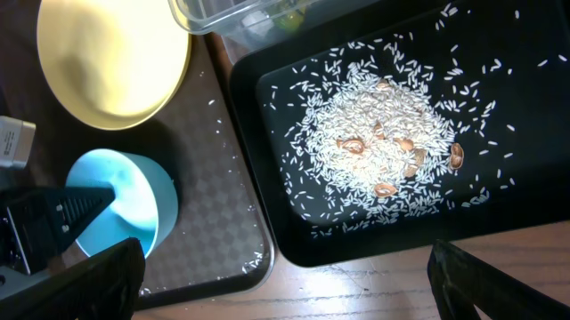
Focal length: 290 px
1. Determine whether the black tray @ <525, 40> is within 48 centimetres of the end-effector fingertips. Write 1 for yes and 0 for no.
1
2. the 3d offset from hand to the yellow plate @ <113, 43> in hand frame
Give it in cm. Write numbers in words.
left: eighteen centimetres; up: six centimetres; forward: twenty-six centimetres
